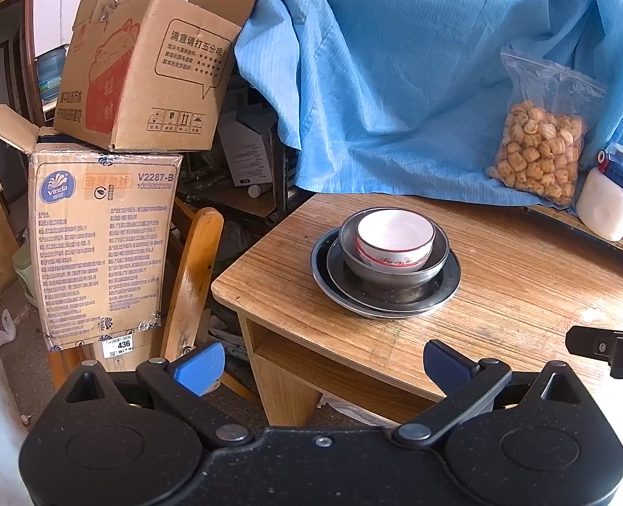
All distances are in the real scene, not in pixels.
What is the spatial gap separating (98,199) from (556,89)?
71.6 centimetres

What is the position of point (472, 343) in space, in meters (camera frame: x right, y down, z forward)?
(0.178, 0.099, 0.301)

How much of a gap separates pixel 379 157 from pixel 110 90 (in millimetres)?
456

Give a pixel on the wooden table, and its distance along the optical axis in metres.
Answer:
(507, 281), 0.381 metres

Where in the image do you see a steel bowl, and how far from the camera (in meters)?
(395, 283), 0.312 meters

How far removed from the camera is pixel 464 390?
73 mm

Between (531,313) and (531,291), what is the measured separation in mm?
48

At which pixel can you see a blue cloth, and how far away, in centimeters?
[404,85], 47.0 centimeters

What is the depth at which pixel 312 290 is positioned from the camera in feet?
1.192

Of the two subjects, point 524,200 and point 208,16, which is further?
point 524,200

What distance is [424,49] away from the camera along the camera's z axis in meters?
0.400

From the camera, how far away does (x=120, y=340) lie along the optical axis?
0.450 m

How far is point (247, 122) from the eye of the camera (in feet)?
1.784

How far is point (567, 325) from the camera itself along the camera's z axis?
0.308 m

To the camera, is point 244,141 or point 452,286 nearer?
point 452,286

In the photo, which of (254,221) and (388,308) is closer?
(388,308)

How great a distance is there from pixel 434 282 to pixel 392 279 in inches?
2.22

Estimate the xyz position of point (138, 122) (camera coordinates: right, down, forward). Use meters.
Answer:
(-0.203, -0.156, 0.302)

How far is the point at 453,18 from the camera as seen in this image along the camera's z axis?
0.330m

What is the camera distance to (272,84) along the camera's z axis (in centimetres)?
35.6

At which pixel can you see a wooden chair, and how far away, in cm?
(195, 281), 45.7 cm
